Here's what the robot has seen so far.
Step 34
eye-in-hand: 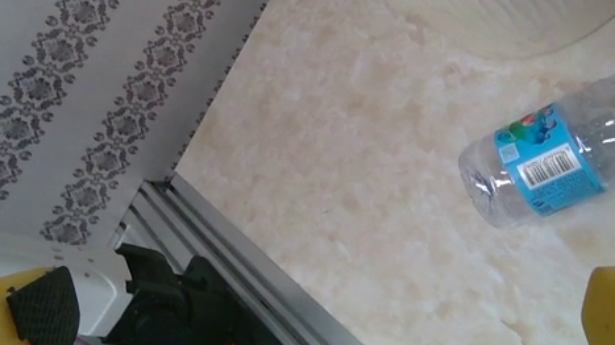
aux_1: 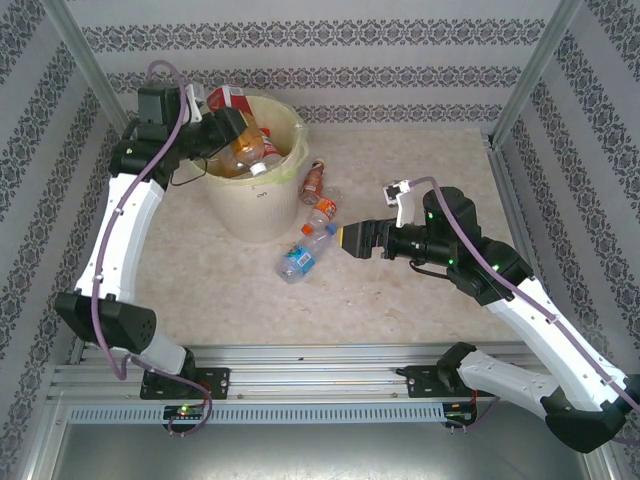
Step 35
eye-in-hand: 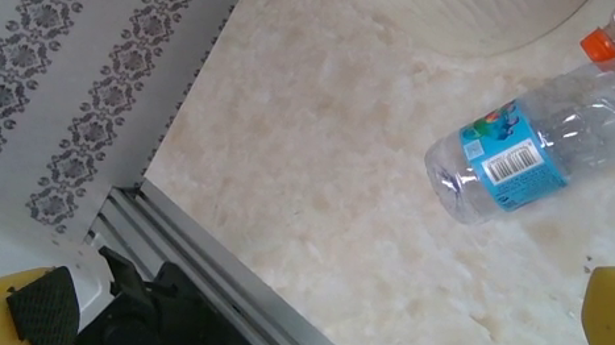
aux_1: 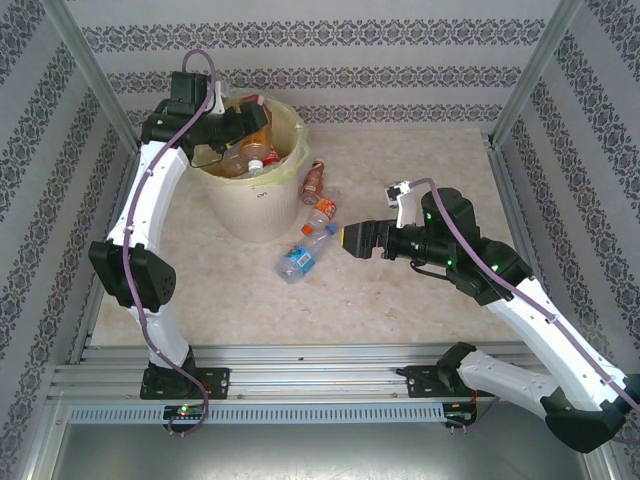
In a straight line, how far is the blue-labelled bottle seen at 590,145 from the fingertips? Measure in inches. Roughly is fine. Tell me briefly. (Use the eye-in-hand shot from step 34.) Around 12 in to the blue-labelled bottle seen at 590,145.
